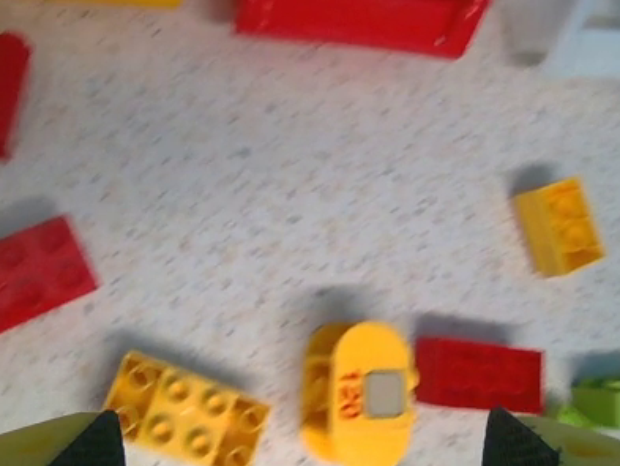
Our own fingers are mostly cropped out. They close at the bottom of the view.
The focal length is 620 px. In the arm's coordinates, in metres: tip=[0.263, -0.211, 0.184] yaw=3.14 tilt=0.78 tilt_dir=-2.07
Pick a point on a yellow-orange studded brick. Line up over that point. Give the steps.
Yellow-orange studded brick: at (186, 414)
Spot straight below the gripper: (133, 381)
Offset right in the image ≈ 0.021 m
Offset up in the image ≈ -0.013 m
Image right, in the arm's axes = (cos(yaw), sin(yaw)) = (cos(3.14), sin(3.14)) = (-1.000, 0.002)
Image up, in the arm's axes = (-sin(yaw), cos(yaw)) = (-0.002, -1.000)
Move = offset right × image right + offset up × image up = 0.021 × (-1.000, 0.002) + (-0.013) × (-0.002, -1.000) = (-0.021, 0.013) m
Target = tip + move = (0.263, -0.211) + (-0.021, 0.013) = (0.242, -0.198) m
Distance to move = √((-0.021)² + 0.013²) = 0.025 m
Lined up to begin with (within 0.02 m)? 0.025 ≥ 0.02, so no
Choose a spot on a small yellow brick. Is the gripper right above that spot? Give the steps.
Small yellow brick: at (559, 226)
Spot straight below the gripper: (133, 381)
Offset right in the image ≈ 0.219 m
Offset up in the image ≈ 0.076 m
Image right, in the arm's axes = (cos(yaw), sin(yaw)) = (cos(3.14), sin(3.14)) = (-1.000, 0.002)
Image up, in the arm's axes = (-sin(yaw), cos(yaw)) = (-0.002, -1.000)
Move = offset right × image right + offset up × image up = 0.219 × (-1.000, 0.002) + 0.076 × (-0.002, -1.000) = (-0.219, -0.076) m
Target = tip + move = (0.263, -0.211) + (-0.219, -0.076) = (0.044, -0.287) m
Distance to move = √((-0.219)² + (-0.076)²) = 0.232 m
Lined up (within 0.02 m)? 0.232 ≥ 0.02, so no
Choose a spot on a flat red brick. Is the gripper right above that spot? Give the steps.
Flat red brick: at (480, 375)
Spot straight below the gripper: (133, 381)
Offset right in the image ≈ 0.162 m
Offset up in the image ≈ 0.000 m
Image right, in the arm's axes = (cos(yaw), sin(yaw)) = (cos(3.14), sin(3.14)) = (-1.000, 0.002)
Image up, in the arm's axes = (-sin(yaw), cos(yaw)) = (-0.002, -1.000)
Move = offset right × image right + offset up × image up = 0.162 × (-1.000, 0.002) + 0.000 × (-0.002, -1.000) = (-0.162, 0.000) m
Target = tip + move = (0.263, -0.211) + (-0.162, 0.000) = (0.101, -0.211) m
Distance to move = √((-0.162)² + 0.000²) = 0.162 m
Lined up (within 0.02 m)? 0.162 ≥ 0.02, so no
